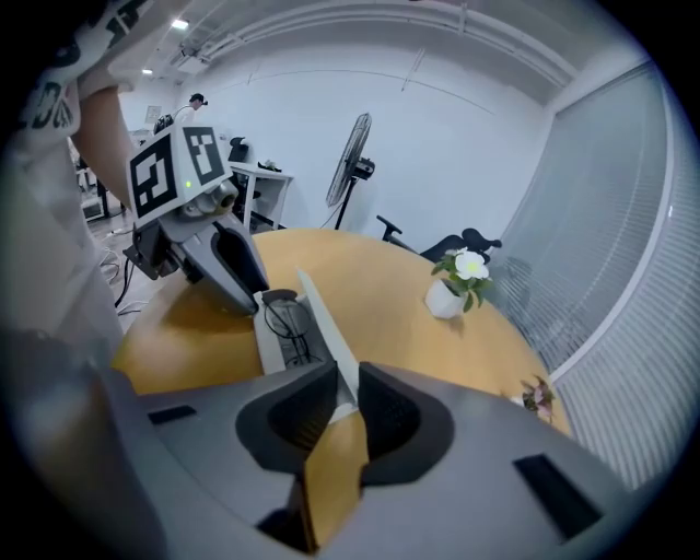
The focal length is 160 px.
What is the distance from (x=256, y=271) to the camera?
19.1cm

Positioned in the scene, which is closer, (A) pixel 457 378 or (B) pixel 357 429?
(B) pixel 357 429

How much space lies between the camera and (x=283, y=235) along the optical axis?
1.246 ft

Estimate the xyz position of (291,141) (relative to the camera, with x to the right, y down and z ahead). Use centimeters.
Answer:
(-75.3, -172.1, 158.9)

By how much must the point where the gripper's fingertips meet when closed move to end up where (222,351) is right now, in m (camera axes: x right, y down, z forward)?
(-0.122, 0.017, 0.024)

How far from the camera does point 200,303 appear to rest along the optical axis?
0.518 ft

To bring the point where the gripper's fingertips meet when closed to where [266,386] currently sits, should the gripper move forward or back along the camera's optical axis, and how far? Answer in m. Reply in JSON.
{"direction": "back", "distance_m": 0.043}

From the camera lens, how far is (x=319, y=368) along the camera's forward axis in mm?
97

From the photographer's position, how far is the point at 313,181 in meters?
1.711

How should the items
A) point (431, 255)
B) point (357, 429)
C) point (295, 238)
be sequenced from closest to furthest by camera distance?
point (357, 429), point (295, 238), point (431, 255)

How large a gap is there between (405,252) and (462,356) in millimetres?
483

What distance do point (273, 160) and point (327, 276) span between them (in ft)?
7.782

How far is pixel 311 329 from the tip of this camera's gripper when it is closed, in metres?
0.077

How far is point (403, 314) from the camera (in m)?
0.296

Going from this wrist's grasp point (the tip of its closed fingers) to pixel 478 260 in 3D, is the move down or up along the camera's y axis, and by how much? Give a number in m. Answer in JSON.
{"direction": "up", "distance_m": 0.091}

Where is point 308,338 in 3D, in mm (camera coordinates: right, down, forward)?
(-46, 61, 164)

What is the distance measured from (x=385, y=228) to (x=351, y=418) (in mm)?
1670

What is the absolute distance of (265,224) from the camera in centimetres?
205.5

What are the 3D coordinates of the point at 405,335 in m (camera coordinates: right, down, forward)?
(0.086, 0.088, 0.253)

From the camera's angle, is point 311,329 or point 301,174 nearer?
point 311,329

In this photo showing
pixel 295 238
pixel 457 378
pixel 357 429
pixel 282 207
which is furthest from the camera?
pixel 282 207

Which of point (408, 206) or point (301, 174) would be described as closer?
point (408, 206)

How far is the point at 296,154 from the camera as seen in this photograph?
64.56 inches

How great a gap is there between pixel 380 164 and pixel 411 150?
33.1 centimetres

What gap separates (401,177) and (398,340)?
5.272 ft

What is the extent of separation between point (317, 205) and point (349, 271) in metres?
1.753

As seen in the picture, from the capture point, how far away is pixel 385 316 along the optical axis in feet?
0.894
